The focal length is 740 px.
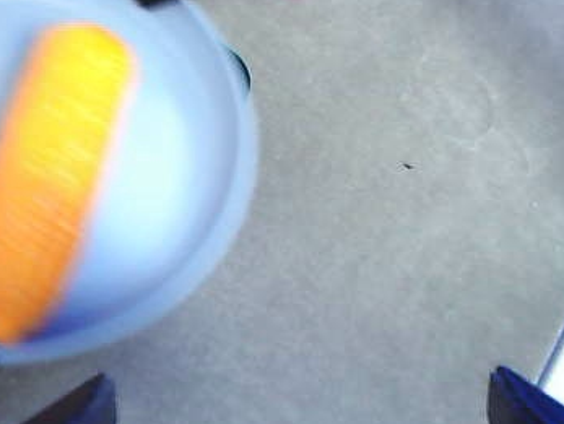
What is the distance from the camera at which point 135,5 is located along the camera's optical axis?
37.7cm

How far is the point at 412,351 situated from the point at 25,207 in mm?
214

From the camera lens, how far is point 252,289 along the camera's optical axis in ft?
1.277

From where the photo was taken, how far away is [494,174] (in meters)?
0.461

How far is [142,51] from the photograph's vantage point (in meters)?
0.386

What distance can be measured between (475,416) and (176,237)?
0.607ft

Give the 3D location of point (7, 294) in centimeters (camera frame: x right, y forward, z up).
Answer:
(-11.1, 30.3, -3.4)

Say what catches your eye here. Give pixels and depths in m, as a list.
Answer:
- plate [186,213]: 0.368 m

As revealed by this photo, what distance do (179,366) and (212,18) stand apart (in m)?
0.216

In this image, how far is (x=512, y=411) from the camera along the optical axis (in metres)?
0.106

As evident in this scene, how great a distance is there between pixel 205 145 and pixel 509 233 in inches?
7.69

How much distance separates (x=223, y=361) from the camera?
0.370m

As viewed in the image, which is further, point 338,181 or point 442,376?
point 338,181

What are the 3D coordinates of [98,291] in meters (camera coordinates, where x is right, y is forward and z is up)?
(-0.084, 0.340, -0.036)

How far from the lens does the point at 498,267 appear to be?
0.434 meters

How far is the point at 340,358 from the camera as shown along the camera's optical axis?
0.387 m

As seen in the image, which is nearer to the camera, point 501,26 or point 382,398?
point 382,398
